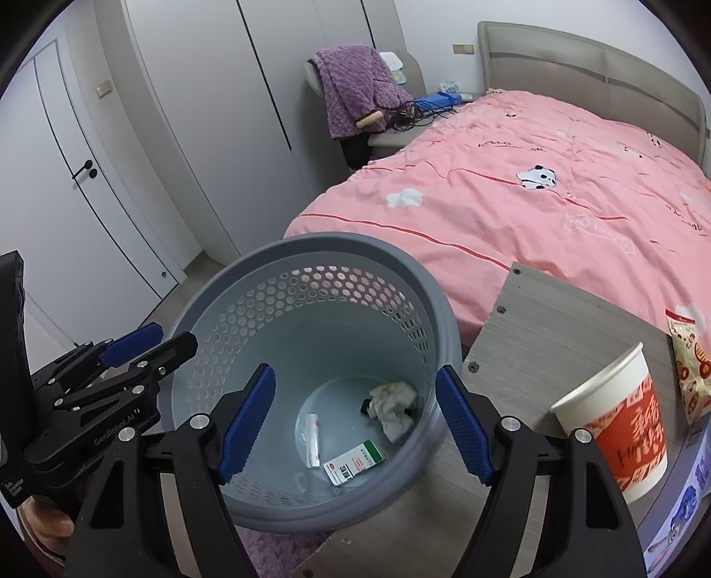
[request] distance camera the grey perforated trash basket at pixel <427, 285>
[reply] The distance between the camera and the grey perforated trash basket at pixel <427, 285> comes out to 19.5 centimeters.
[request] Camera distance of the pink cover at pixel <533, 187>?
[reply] The camera sees the pink cover at pixel <533, 187> at a depth of 41.1 centimeters.
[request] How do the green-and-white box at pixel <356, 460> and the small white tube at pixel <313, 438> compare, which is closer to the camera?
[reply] Looking at the green-and-white box at pixel <356, 460> and the small white tube at pixel <313, 438>, the camera sits closer to the green-and-white box.
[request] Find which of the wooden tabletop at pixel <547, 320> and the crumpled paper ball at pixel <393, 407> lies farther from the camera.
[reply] Seen from the camera, of the wooden tabletop at pixel <547, 320> and the crumpled paper ball at pixel <393, 407> the further one is the crumpled paper ball.
